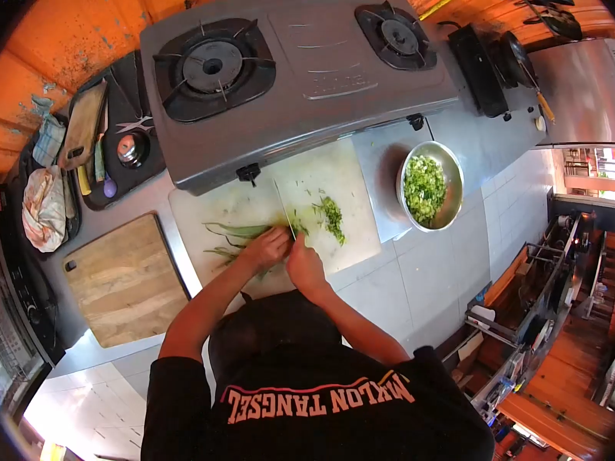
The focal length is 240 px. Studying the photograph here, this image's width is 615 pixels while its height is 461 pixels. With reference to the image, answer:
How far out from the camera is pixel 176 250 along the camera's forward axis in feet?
1.657

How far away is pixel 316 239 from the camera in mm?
582

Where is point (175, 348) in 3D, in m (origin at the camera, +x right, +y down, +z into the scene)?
(-0.194, 0.171, 0.272)

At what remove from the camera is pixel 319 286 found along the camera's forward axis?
456 millimetres

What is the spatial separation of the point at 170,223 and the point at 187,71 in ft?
1.108

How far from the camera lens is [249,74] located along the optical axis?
34.9cm

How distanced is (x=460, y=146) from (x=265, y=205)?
2.541 feet

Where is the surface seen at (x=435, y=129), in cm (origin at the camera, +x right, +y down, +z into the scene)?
(47.0, -37.7, 72.5)

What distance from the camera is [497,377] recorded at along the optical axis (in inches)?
46.09

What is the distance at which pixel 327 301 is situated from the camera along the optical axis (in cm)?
44.1

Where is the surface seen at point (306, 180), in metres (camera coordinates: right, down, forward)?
(-0.003, -0.118, 0.554)

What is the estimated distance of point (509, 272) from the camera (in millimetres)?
2121

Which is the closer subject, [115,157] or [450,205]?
[115,157]

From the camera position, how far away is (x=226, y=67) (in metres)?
0.331

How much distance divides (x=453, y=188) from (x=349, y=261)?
407 millimetres

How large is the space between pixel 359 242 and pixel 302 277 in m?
0.216

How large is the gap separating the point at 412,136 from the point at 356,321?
21.82 inches

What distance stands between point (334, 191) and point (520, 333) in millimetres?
2251

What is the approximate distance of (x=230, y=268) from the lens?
48.3 cm
